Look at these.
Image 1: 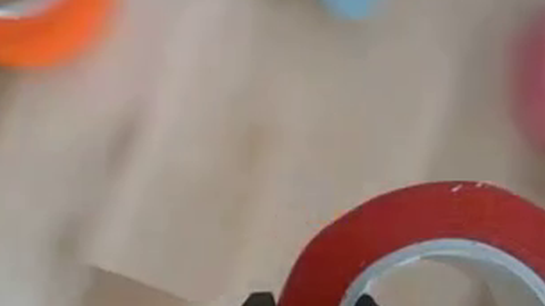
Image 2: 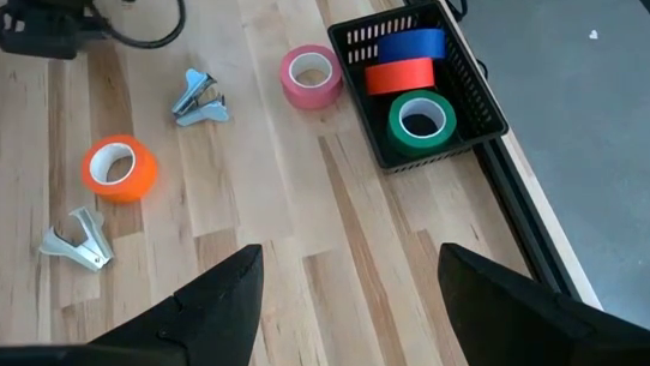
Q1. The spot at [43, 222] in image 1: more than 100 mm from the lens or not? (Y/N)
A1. Y

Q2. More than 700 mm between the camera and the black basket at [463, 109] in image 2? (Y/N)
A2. N

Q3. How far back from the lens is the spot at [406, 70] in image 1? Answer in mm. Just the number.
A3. 216

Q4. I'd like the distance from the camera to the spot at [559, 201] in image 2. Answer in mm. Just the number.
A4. 1226

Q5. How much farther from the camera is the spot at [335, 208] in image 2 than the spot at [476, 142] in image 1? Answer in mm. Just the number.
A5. 138

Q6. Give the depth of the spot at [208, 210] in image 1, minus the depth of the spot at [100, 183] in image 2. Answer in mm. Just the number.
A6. -144

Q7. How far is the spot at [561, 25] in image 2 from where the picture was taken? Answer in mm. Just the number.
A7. 1500

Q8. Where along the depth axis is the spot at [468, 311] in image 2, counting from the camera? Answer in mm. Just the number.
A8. 89

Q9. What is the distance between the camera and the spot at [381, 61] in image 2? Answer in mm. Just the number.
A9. 371

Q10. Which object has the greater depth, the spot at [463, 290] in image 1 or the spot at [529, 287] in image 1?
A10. spot at [463, 290] in image 1

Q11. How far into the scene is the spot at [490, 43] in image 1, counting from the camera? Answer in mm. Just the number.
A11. 223

